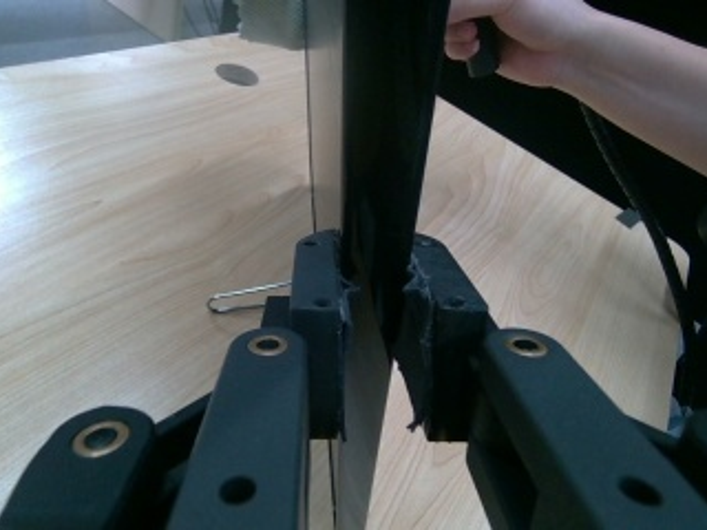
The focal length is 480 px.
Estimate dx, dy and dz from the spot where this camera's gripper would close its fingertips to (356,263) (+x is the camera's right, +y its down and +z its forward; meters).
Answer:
(-0.001, -0.007, -0.019)

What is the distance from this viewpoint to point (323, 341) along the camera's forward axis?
0.080 meters

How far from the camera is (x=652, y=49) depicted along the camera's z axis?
32.8 cm

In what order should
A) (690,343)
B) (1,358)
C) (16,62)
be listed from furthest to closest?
(16,62) > (690,343) > (1,358)

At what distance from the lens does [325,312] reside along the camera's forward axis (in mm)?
78

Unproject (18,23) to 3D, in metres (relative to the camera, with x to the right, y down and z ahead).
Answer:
(-1.173, -0.851, 1.576)

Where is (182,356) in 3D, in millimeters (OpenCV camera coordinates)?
(-99, 53, 269)

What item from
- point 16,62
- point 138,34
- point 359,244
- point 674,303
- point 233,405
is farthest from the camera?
point 138,34

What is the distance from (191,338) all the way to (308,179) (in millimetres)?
202

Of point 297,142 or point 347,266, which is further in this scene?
point 297,142

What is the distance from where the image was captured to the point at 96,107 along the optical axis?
39.9 cm

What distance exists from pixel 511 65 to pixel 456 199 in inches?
6.13

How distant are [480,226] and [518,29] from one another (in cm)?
18.6

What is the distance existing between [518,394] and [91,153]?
0.383 metres

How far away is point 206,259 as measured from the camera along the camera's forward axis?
1.065 ft

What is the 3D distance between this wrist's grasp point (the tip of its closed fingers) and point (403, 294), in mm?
21

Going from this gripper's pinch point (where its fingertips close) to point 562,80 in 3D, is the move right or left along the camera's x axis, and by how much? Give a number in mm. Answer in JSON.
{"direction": "right", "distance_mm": 148}

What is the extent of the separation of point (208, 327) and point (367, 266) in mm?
219

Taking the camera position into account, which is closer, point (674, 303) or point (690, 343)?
point (690, 343)

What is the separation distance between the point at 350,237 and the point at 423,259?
0.017 m

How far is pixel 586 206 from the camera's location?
0.589m

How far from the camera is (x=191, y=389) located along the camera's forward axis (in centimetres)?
25.7

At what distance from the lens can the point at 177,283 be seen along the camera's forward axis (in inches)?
11.91

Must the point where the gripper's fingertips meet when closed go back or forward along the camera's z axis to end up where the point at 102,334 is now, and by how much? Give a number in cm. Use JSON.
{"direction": "forward", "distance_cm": 14.7}

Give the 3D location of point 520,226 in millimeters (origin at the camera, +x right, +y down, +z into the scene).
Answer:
(169, -40, 503)

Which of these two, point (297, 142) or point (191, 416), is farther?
point (297, 142)

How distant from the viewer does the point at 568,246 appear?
1.667 feet
